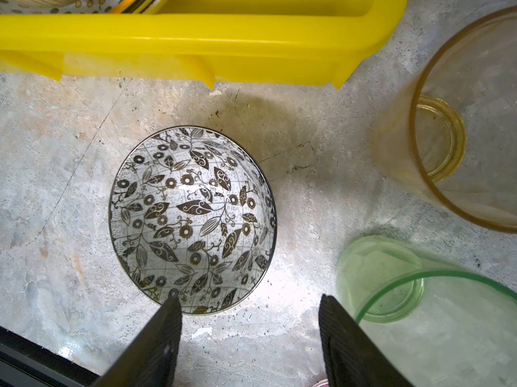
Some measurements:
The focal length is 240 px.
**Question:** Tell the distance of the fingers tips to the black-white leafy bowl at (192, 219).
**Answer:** 12.0cm.

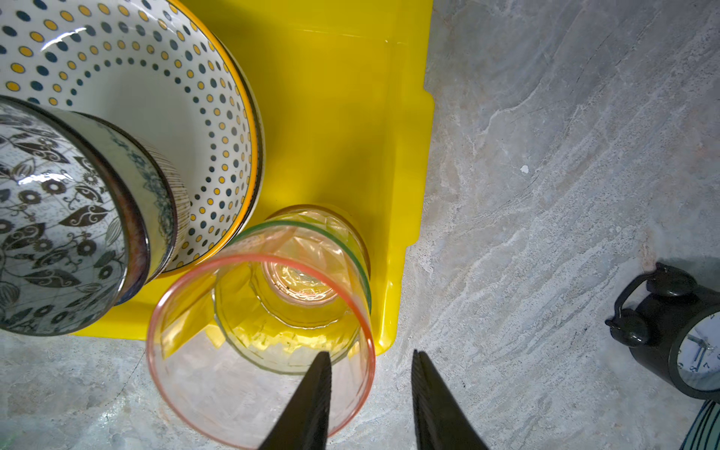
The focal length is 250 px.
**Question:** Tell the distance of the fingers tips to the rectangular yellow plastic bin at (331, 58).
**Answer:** 23.3cm.

